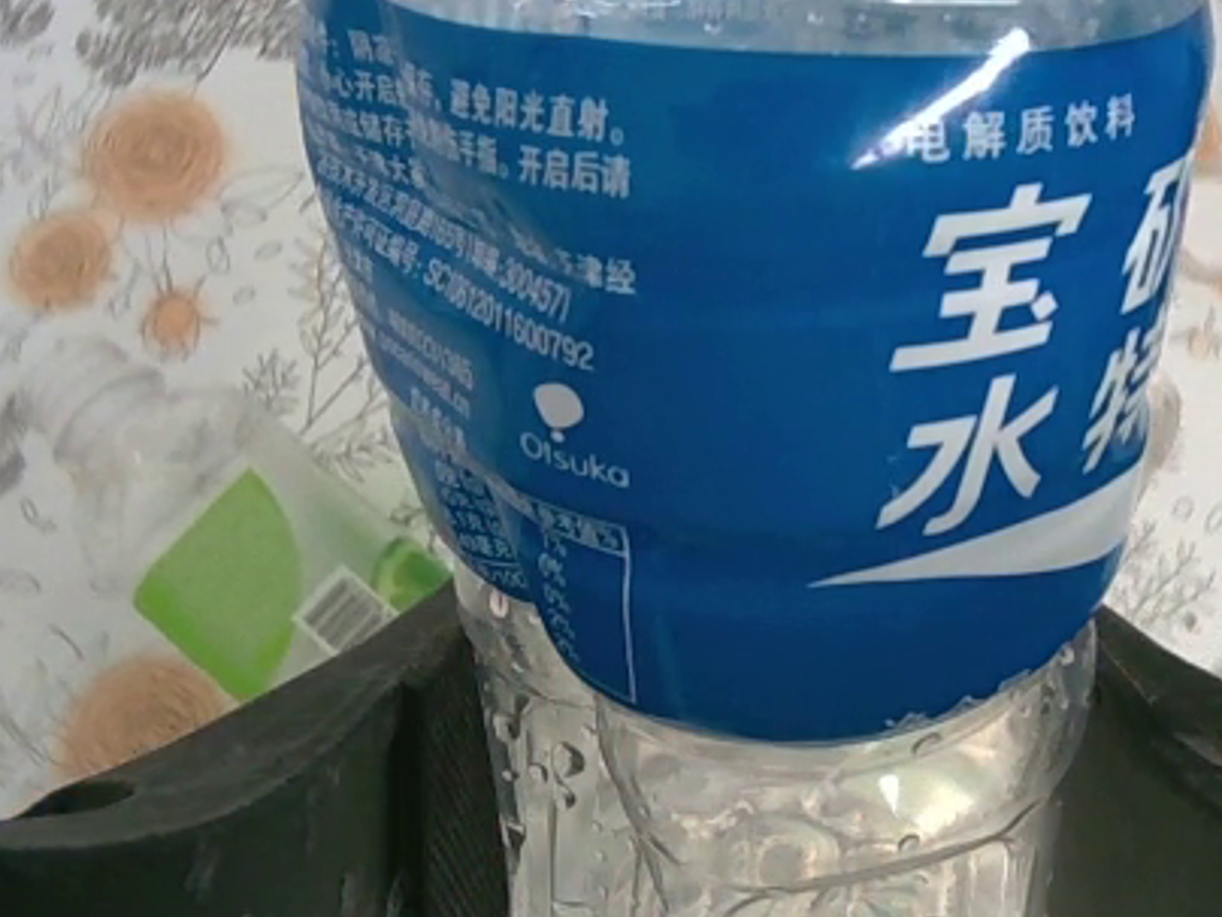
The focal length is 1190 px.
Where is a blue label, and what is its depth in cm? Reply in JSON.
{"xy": [763, 349], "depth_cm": 6.4}
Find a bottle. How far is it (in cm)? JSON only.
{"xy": [757, 46], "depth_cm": 5.9}
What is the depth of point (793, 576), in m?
0.07
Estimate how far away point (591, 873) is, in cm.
10.9
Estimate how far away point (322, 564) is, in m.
0.28
